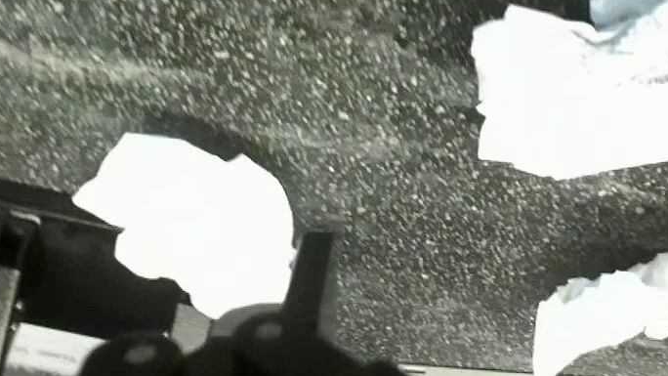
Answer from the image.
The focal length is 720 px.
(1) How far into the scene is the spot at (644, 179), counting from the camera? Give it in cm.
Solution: The spot at (644, 179) sits about 34 cm away.
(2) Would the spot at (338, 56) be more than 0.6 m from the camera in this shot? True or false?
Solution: false
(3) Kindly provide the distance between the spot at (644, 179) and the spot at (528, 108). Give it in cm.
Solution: 10 cm or so.
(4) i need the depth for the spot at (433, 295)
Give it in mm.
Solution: It's 451 mm away.
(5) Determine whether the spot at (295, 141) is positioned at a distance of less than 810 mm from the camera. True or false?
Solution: true
